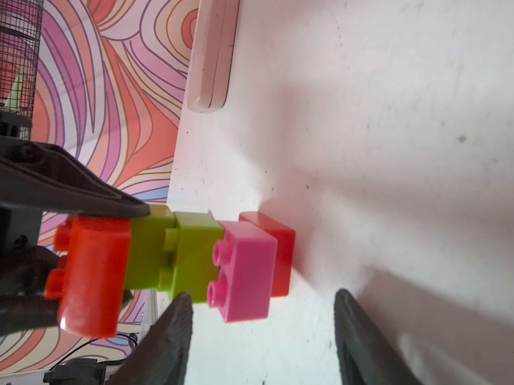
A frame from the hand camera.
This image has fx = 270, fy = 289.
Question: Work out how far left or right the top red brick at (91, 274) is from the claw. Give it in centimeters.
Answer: left: 6.3 centimeters

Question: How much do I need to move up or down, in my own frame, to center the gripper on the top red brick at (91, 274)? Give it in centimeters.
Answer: up: 0.9 centimeters

